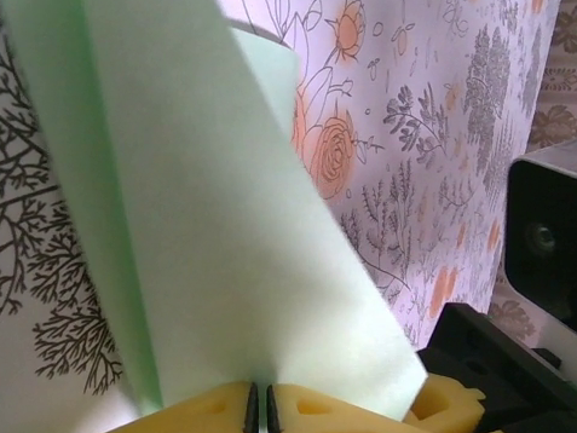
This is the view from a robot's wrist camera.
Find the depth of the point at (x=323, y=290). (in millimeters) Around 92 millimeters.
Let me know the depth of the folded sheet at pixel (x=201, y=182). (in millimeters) Around 74 millimeters.
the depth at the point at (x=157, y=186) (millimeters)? Around 73 millimeters.
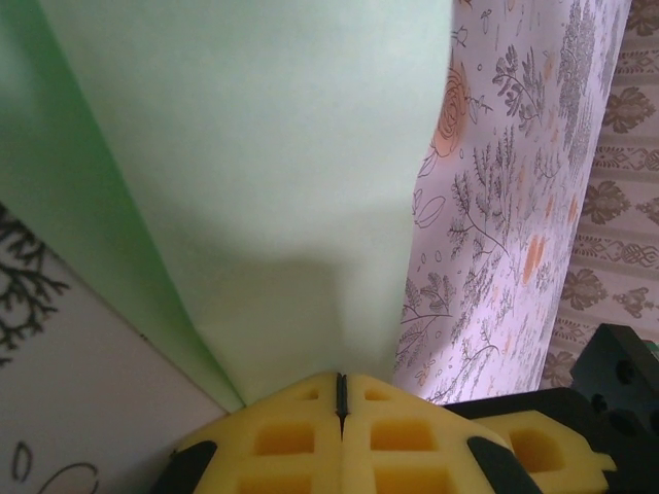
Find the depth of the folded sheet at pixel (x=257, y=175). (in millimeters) Around 64 millimeters.
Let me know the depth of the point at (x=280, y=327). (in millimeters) Around 77 millimeters.
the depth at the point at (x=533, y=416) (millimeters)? Around 100 millimeters.
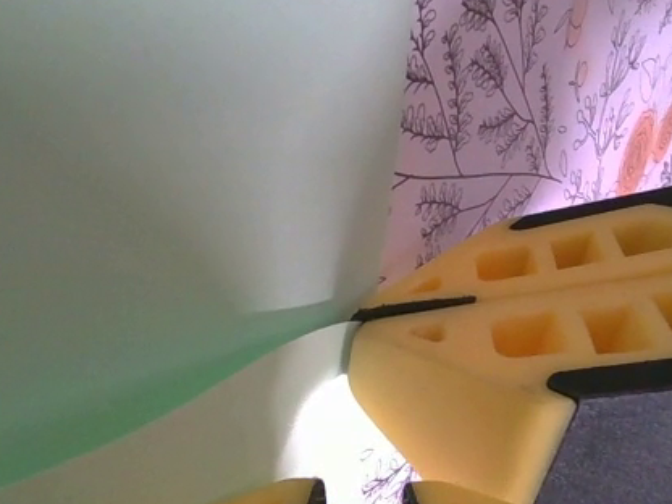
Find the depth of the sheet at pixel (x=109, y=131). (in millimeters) Around 71 millimeters.
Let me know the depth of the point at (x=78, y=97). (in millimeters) Around 67 millimeters.
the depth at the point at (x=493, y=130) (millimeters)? Around 143 millimeters.
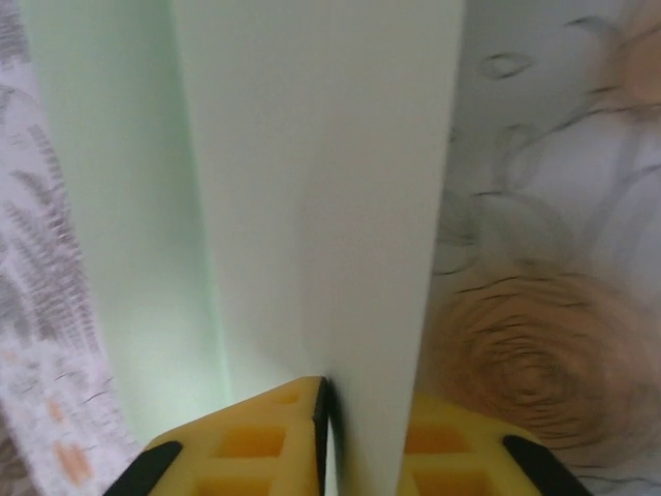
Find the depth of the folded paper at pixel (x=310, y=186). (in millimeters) Around 90 millimeters.
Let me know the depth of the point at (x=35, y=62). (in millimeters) Around 152 millimeters.
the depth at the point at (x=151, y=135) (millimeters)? Around 125 millimeters.
